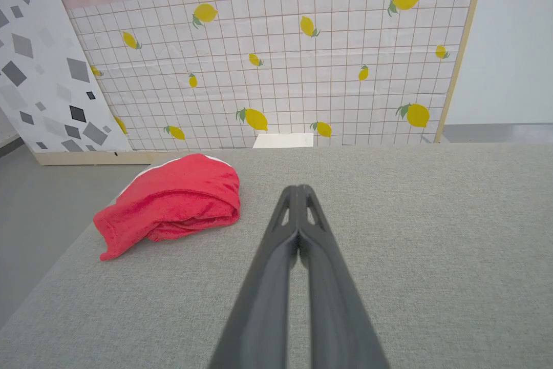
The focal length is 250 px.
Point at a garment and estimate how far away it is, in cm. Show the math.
Location: (179, 200)
Endpoints: (94, 223), (238, 181)
Size in the image = sqrt((238 - 94)^2 + (223 - 181)^2) = 150 px
Physical size ≈ 17.5 cm
Distance from the camera = focal length * physical size / size in the image = 250 * 17.5 / 150 = 29.2 cm
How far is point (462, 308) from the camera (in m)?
0.20
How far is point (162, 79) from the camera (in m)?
0.89
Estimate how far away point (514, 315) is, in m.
0.19
